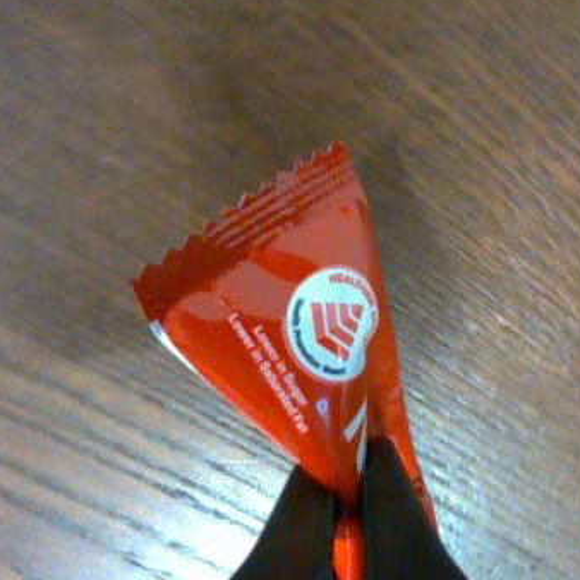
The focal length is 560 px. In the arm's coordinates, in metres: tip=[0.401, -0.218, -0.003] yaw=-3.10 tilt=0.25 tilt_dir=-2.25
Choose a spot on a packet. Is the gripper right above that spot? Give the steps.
Packet: at (263, 299)
Spot straight below the gripper: (343, 448)
Offset right in the image ≈ -0.013 m
Offset up in the image ≈ 0.036 m
Image right, in the arm's axes = (cos(yaw), sin(yaw)) = (cos(-3.10), sin(-3.10)) = (-0.999, -0.042)
Image up, in the arm's axes = (-sin(yaw), cos(yaw)) = (0.042, -0.999)
Move = offset right × image right + offset up × image up = -0.013 × (-0.999, -0.042) + 0.036 × (0.042, -0.999) = (0.014, -0.035) m
Target = tip + move = (0.401, -0.218) + (0.014, -0.035) = (0.415, -0.253) m
Length of the move = √(0.014² + (-0.035)²) = 0.038 m
Lined up (within 0.02 m)? 0.038 ≥ 0.02, so no
